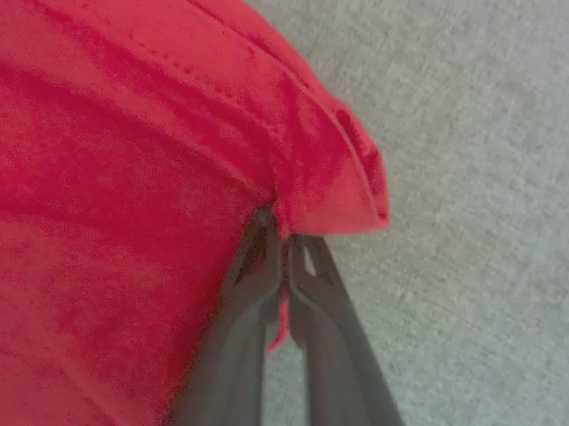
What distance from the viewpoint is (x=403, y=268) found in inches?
4.39

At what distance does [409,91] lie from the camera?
4.18 inches

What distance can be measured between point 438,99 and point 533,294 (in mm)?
61

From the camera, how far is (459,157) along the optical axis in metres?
0.110

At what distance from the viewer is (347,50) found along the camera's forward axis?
10.4cm

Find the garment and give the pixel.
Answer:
[338,171]

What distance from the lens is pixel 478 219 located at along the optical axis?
114mm

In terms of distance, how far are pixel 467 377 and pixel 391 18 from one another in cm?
9.7

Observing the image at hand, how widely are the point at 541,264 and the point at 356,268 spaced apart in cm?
5.4

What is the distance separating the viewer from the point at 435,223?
111mm

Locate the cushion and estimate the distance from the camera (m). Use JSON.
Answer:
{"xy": [540, 214], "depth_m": 0.118}

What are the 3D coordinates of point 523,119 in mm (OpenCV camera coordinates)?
(62, -24, 112)

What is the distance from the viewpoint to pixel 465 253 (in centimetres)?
11.5

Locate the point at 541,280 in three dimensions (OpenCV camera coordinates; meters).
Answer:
(0.070, 0.018, 0.122)

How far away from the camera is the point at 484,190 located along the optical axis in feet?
0.370
